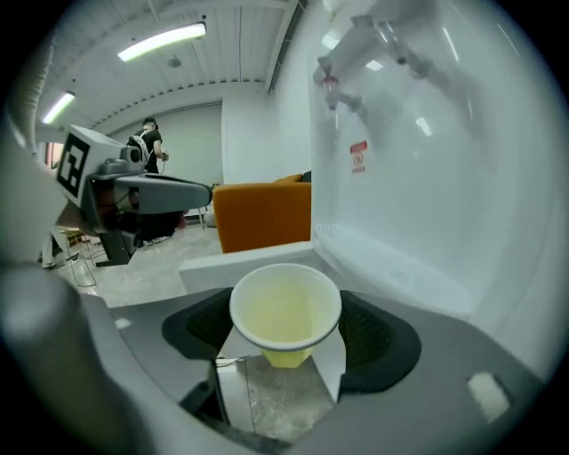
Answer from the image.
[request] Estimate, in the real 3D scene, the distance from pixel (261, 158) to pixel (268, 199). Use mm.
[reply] 2225
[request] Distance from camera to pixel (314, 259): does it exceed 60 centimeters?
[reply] No.
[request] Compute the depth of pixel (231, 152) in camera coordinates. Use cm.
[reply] 226.5
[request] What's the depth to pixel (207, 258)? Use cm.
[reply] 22.8
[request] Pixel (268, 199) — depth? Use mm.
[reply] 539
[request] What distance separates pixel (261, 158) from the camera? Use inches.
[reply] 94.1
